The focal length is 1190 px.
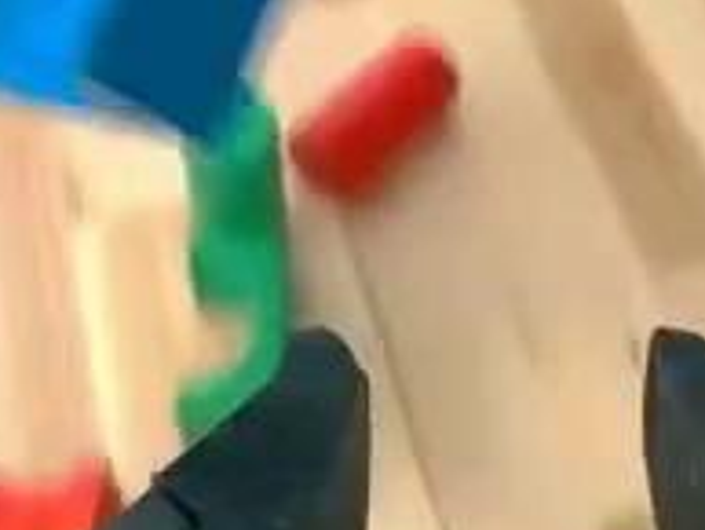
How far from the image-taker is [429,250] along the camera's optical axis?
395mm

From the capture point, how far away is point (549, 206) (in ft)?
1.33

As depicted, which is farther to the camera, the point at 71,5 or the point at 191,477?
the point at 71,5

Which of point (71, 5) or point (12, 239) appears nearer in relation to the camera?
point (71, 5)

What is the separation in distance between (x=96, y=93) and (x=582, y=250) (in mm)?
265

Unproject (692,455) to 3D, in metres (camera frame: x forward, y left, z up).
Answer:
(0.092, -0.027, -0.015)

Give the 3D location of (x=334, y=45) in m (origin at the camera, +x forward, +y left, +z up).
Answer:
(0.446, 0.007, 0.084)

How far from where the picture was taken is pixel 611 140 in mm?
420

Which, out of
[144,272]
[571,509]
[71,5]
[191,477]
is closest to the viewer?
[191,477]

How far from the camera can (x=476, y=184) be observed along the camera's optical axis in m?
0.41

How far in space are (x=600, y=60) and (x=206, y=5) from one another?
309 mm

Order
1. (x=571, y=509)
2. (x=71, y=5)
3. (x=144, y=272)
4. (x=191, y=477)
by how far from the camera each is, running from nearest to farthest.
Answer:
1. (x=191, y=477)
2. (x=71, y=5)
3. (x=571, y=509)
4. (x=144, y=272)

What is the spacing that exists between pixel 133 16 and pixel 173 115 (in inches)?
0.56

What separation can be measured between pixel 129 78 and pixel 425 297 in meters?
0.24

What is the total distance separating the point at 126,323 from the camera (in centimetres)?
38.0

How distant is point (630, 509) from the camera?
345mm

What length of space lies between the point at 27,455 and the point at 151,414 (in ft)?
0.12

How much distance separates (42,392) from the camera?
367 mm

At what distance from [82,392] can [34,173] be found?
0.292 feet

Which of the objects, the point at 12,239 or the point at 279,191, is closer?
the point at 279,191

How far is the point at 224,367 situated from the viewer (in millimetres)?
371

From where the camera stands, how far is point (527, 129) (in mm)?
423

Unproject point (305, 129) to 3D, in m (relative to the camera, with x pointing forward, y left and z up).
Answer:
(0.391, 0.015, 0.045)
